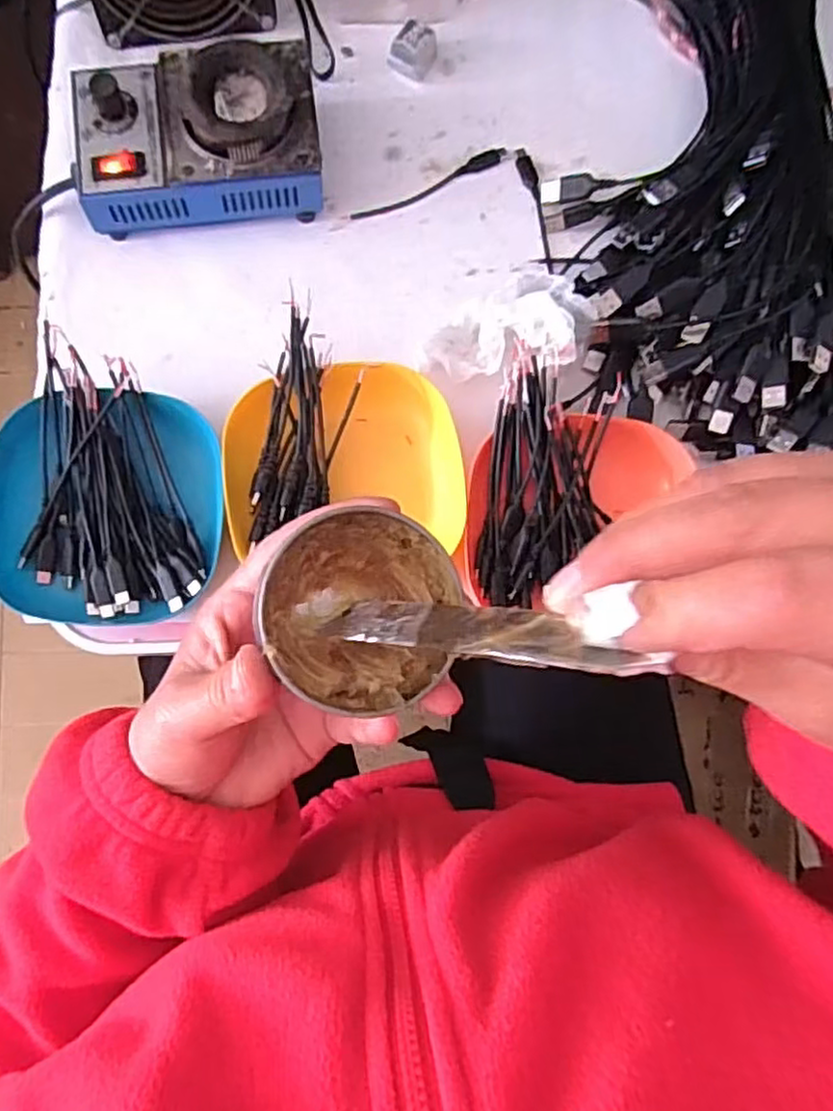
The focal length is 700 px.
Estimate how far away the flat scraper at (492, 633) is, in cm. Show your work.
Opposite edges: (334, 615), (669, 659)
Actual span ≈ 9.2 cm
Span in the image = √((669 - 334)² + (659 - 615)²) = 338 px
Distance = focal length · actual span / span in the image = 700 · 9.2 / 338 = 19.1 cm
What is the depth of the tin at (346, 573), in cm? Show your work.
Opposite edges: (359, 504), (359, 718)
Actual span ≈ 6.8 cm
Span in the image = 718 - 504 = 214 px
Distance = focal length · actual span / span in the image = 700 · 6.8 / 214 = 22.2 cm
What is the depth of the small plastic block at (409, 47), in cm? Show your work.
Opposite edges: (428, 25), (401, 76)
Actual span ≈ 3.9 cm
Span in the image = √((428 - 401)² + (76 - 25)²) = 58 px
Distance = focal length · actual span / span in the image = 700 · 3.9 / 58 = 47.1 cm
